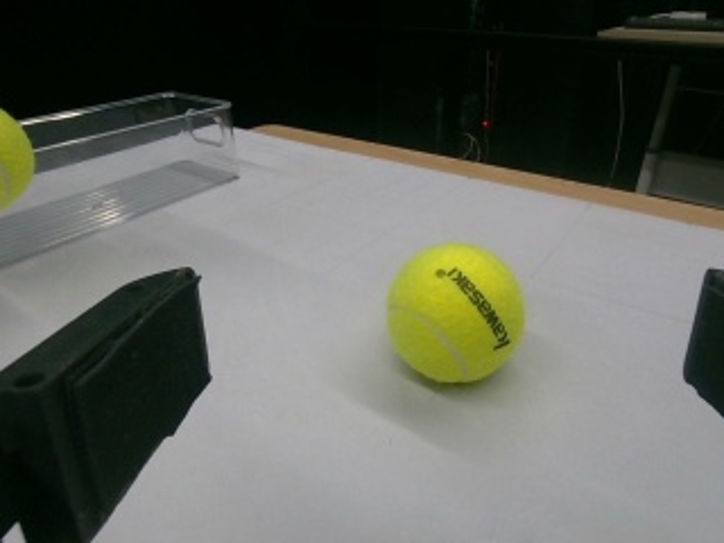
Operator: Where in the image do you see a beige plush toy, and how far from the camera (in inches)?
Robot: not in this picture
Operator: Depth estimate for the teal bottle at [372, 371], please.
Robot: teal bottle not found
